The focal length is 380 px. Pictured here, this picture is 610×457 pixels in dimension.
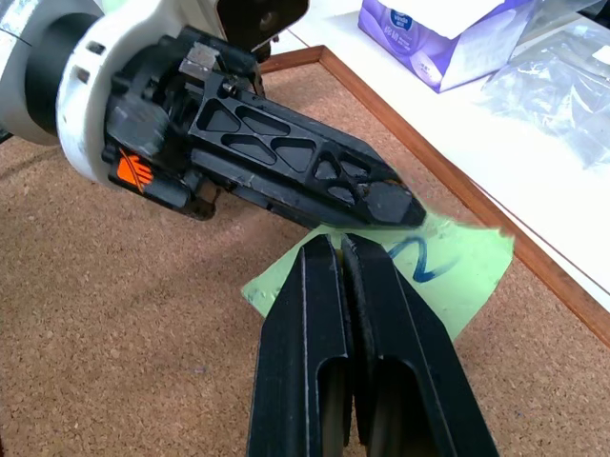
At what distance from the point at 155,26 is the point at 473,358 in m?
0.19

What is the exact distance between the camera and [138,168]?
0.12 metres

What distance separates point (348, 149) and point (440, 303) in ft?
0.18

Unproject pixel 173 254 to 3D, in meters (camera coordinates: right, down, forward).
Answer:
(-0.065, 0.013, 0.193)

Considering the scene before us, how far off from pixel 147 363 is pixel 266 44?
14.5cm

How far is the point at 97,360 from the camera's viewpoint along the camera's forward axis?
0.522 ft

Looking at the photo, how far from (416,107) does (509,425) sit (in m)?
0.25

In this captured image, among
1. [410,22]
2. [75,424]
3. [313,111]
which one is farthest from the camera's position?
[410,22]

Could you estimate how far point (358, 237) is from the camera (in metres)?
0.10

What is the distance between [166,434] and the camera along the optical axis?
0.15 metres

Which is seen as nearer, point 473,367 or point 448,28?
point 473,367

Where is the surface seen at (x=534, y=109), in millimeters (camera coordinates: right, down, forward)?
(206, -105, 325)

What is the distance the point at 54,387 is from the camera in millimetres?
151

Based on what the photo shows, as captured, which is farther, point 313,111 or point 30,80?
point 313,111

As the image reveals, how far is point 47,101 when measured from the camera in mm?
123

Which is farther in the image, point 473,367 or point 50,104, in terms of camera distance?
point 473,367

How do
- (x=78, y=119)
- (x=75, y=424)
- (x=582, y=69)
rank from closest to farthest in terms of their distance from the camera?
(x=78, y=119), (x=75, y=424), (x=582, y=69)

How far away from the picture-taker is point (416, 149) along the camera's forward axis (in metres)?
0.27

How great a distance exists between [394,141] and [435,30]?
0.320 ft

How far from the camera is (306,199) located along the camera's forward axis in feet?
0.40

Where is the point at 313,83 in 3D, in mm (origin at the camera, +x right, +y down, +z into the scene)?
(11, -118, 303)

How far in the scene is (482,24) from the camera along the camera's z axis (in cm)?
29.1

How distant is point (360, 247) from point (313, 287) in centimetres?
2.1
